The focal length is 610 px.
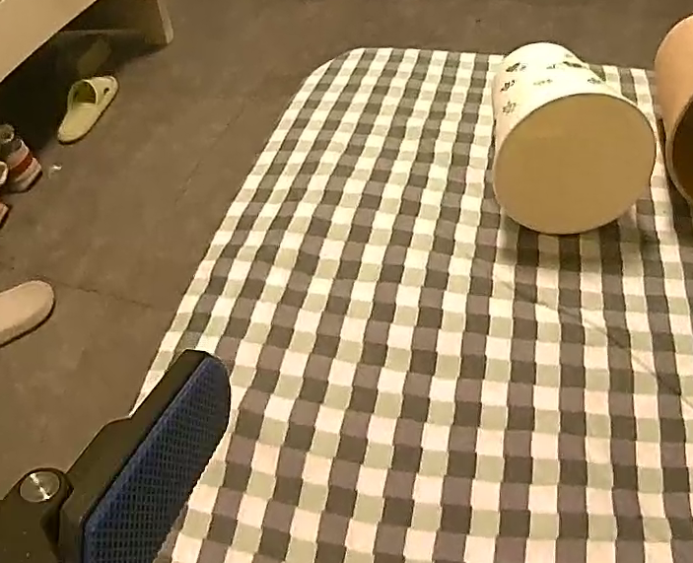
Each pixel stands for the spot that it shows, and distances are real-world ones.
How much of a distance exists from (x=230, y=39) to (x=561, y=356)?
154.6 centimetres

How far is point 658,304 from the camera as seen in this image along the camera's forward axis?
0.752 feet

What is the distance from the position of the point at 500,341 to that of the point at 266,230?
0.120 m

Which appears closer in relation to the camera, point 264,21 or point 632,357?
point 632,357

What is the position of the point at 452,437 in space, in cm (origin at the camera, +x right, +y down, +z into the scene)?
(3.5, 5.5, 20.6)

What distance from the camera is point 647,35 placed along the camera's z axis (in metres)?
1.370

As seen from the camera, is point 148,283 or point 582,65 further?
point 148,283

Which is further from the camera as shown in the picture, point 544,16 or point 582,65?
point 544,16

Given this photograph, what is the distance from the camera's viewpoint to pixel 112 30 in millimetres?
1583

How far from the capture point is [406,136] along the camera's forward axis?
32.0 centimetres

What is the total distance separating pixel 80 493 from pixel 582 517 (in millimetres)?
158

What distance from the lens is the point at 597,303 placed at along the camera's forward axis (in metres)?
0.235

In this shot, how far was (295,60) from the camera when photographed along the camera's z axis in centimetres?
142.6

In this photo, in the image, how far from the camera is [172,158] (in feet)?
3.982

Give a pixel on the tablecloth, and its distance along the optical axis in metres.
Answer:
(451,349), 0.229 metres

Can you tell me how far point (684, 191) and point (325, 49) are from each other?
1331 millimetres

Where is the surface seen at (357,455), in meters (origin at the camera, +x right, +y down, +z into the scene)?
(0.002, 0.060, 0.206)

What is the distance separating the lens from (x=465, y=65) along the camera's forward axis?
0.365 m
